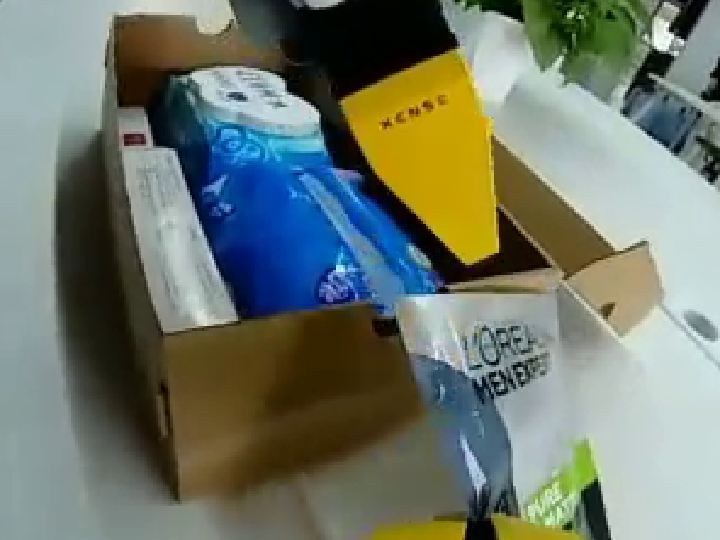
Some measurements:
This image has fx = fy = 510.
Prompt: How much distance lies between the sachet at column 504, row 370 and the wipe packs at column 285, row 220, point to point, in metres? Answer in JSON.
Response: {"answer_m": 0.131}

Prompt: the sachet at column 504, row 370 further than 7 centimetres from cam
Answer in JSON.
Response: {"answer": true}

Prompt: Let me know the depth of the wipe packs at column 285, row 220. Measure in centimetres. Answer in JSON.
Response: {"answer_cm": 22.3}

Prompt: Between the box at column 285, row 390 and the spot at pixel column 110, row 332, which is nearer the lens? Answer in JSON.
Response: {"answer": "box at column 285, row 390"}

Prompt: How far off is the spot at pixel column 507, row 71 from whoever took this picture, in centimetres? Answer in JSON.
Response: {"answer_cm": 64.7}

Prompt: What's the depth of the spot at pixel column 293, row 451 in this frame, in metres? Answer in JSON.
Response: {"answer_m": 0.181}

